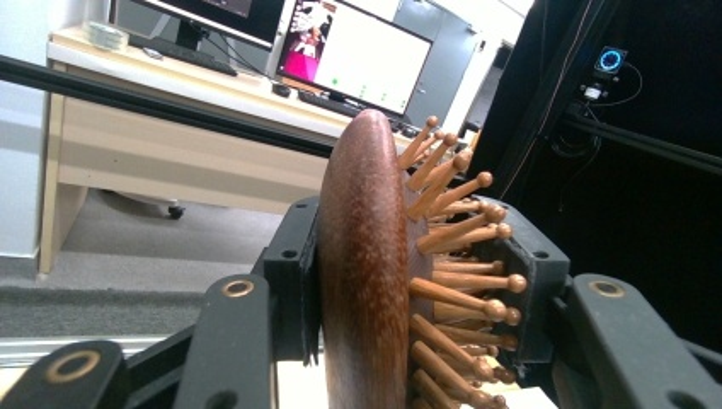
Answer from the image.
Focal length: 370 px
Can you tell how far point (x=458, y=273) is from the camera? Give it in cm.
9.3 cm

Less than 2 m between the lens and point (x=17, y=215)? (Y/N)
Y

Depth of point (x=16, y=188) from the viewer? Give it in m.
1.027 m

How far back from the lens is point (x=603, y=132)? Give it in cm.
115.2 cm

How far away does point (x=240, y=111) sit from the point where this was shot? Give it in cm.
111.8 cm

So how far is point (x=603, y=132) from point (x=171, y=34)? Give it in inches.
67.5 in

